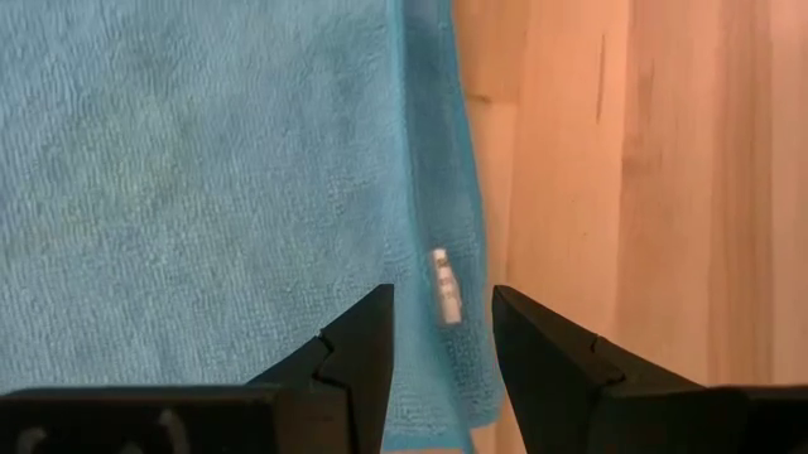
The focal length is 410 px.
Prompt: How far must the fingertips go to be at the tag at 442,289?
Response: Around 1.0 in, I'd say.

